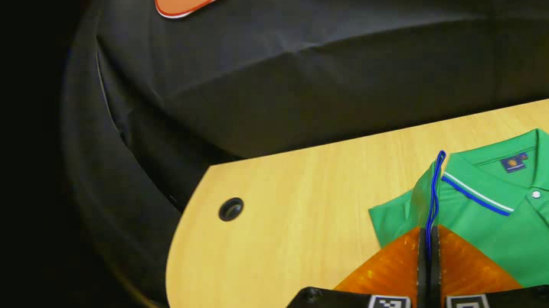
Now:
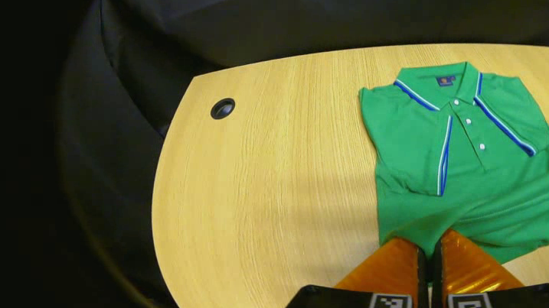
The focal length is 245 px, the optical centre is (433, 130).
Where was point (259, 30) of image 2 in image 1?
[265, 115]
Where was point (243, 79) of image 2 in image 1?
[255, 176]
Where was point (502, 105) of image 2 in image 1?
out of view
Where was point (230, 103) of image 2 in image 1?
[239, 204]
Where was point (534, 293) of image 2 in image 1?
on the gripper
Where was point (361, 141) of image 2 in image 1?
hidden
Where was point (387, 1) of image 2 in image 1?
[414, 61]
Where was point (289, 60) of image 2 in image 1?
[309, 150]
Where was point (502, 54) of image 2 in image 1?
out of view
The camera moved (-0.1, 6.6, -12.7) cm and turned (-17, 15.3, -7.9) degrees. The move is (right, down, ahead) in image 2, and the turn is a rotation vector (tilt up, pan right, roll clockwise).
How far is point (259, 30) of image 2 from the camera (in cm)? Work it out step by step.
Same point in image 1: (265, 115)
Lens distortion: too large to triangulate
Estimated depth ≈ 35.4 cm
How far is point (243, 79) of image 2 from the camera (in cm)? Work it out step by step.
Same point in image 1: (255, 176)
Lens distortion: too large to triangulate
Estimated depth ≈ 36.9 cm
